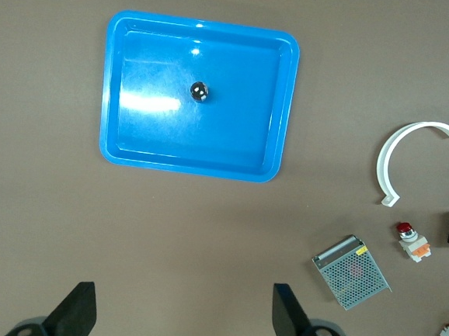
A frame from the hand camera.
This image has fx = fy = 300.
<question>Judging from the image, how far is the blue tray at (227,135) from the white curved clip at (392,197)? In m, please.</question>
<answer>The blue tray at (227,135) and the white curved clip at (392,197) are 0.340 m apart.</answer>
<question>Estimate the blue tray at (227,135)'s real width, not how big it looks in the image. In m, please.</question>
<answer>The blue tray at (227,135) has a width of 0.332 m.</answer>
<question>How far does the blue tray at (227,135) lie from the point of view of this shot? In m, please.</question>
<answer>The blue tray at (227,135) is at a depth of 0.572 m.</answer>
